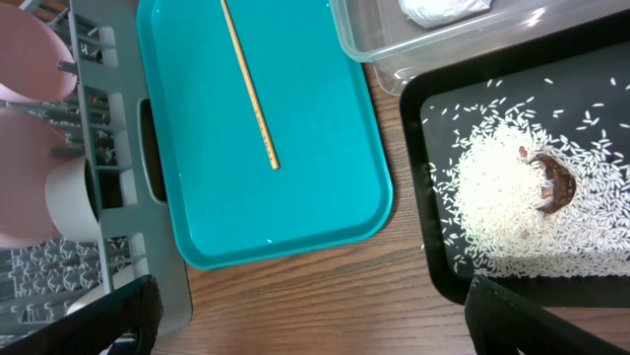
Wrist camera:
Looking at the image, how far left or right of the fingertips is the teal tray at pixel (x=254, y=213)? A rough figure will do. Don't use digits.
Left: three inches
Is the gripper to the left of the black tray at pixel (x=552, y=291) in the image? Answer yes or no.
Yes
